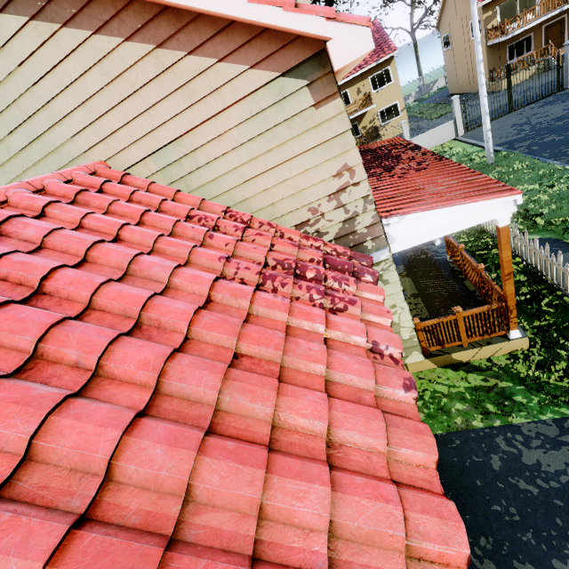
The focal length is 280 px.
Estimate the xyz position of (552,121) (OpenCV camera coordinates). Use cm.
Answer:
(1405, -855, 1491)

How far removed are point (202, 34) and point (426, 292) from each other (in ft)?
24.5

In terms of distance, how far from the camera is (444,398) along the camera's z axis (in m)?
5.82

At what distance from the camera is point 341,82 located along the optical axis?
87.5 feet

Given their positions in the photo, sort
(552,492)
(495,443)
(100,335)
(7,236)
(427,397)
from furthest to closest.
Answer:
(427,397), (495,443), (552,492), (7,236), (100,335)

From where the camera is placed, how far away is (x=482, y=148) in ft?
53.8

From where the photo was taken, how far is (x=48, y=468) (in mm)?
1482

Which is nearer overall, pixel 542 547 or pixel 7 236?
pixel 7 236

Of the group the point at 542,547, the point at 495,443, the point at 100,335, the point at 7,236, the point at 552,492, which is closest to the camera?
the point at 100,335

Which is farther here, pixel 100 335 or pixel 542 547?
pixel 542 547

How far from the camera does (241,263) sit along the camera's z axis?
346 centimetres

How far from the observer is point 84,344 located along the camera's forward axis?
1996 mm

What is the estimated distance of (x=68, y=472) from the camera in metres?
1.49

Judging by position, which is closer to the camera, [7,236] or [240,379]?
[240,379]

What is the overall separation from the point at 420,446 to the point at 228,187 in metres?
4.29

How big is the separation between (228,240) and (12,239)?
2.16 metres

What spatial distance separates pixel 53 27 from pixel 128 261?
366 centimetres

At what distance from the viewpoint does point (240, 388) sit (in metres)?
2.11

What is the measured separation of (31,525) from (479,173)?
280 inches

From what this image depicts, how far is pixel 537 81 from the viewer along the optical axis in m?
22.2

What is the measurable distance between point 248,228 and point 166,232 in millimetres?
1204

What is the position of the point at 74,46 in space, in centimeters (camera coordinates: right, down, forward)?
(-287, -324, 388)

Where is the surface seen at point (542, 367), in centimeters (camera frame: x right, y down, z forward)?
(495, 159, 545)
